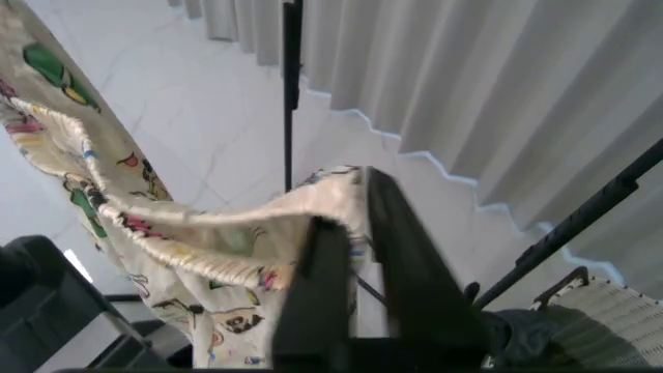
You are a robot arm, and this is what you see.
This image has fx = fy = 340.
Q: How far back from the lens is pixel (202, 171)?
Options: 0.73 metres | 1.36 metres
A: 1.36 metres
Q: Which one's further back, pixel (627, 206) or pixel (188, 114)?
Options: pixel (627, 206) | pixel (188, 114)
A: pixel (188, 114)
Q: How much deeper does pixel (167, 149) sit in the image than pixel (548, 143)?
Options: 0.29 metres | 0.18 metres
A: 0.29 metres
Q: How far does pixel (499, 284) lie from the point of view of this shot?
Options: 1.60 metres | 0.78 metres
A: 0.78 metres
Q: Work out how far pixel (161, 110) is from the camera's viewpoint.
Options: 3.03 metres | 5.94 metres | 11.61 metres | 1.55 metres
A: 1.55 metres
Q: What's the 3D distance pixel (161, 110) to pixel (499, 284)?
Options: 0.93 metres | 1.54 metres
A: 1.54 metres
